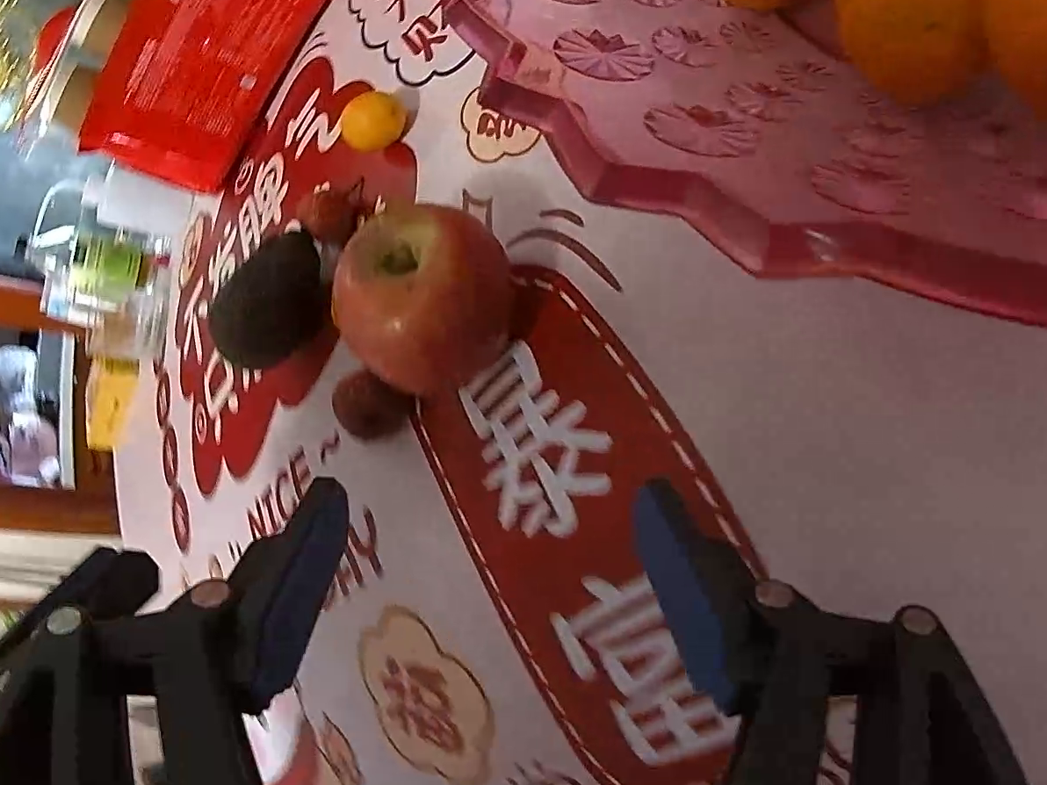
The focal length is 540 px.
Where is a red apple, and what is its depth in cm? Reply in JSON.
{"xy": [422, 285], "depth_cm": 16.2}
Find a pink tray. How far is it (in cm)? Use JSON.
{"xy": [671, 99], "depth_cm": 12.1}
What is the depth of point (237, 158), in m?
0.436
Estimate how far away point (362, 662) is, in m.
0.230
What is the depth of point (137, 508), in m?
0.537
